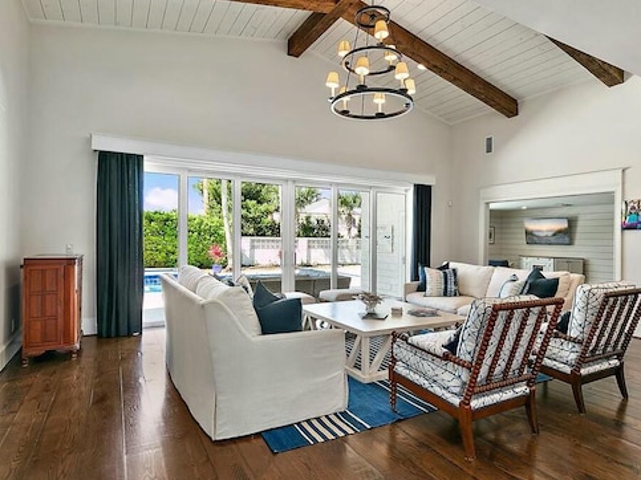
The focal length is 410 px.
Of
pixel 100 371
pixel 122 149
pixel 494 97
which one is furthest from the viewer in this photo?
pixel 494 97

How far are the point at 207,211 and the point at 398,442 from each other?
4490mm

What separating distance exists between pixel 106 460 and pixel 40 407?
3.69 feet

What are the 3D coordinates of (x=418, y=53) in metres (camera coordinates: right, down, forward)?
(1.47, -2.78, 6.13)

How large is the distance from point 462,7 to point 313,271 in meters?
4.33

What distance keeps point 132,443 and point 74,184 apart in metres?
3.83

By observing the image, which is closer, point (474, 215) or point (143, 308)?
point (143, 308)

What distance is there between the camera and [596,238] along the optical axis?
919 cm

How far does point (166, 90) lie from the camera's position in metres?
5.73

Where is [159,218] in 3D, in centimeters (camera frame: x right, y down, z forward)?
(-221, -30, 583)

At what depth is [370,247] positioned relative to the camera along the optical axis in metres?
7.54

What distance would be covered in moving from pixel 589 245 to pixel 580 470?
28.2ft

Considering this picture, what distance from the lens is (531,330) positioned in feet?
8.37

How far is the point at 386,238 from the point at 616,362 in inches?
185

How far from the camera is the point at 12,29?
14.3 ft

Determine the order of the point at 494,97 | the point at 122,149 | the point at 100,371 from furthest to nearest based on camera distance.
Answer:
1. the point at 494,97
2. the point at 122,149
3. the point at 100,371

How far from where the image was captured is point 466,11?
5.18 m

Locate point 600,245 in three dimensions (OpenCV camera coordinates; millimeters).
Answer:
(6314, 135, 9110)

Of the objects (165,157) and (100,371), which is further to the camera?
(165,157)

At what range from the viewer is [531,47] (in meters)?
5.56

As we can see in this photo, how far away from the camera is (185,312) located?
3.11m

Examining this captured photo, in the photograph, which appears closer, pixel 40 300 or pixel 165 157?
pixel 40 300

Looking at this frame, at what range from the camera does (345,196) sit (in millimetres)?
7286
